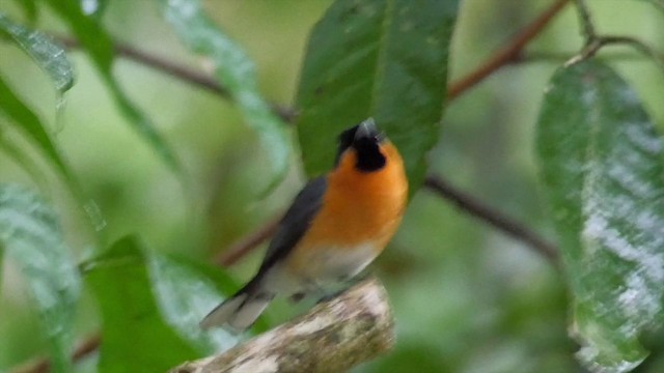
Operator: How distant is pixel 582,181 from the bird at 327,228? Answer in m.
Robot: 0.148
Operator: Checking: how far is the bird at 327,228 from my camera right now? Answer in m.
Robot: 0.731
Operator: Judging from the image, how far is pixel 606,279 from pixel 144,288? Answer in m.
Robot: 0.155
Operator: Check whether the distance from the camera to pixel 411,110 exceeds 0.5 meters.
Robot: yes
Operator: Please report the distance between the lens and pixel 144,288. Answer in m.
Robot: 0.590
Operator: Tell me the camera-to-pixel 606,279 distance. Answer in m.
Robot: 0.596
